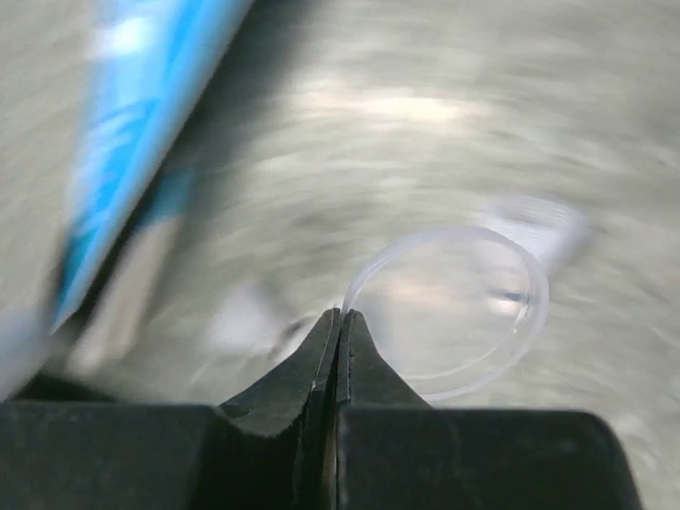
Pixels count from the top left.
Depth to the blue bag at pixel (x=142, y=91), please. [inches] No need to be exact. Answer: 15 in
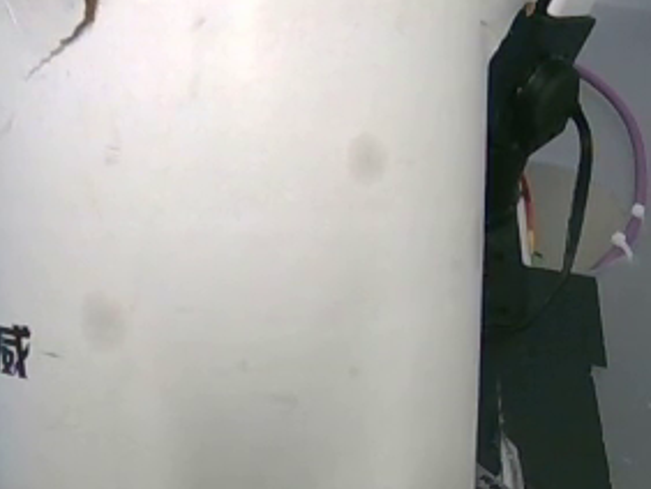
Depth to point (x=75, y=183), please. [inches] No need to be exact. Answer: 3 in
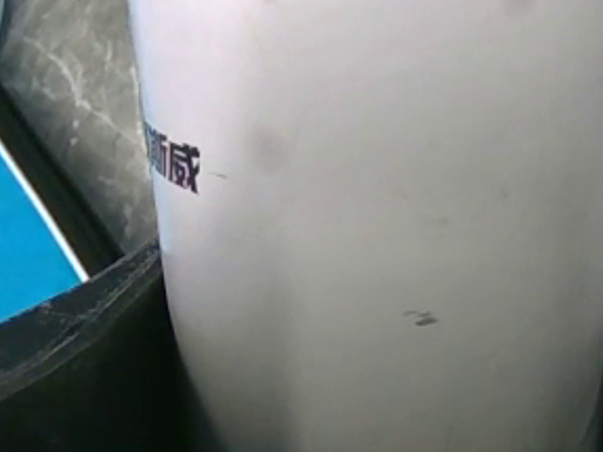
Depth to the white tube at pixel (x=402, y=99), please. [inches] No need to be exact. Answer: 3 in
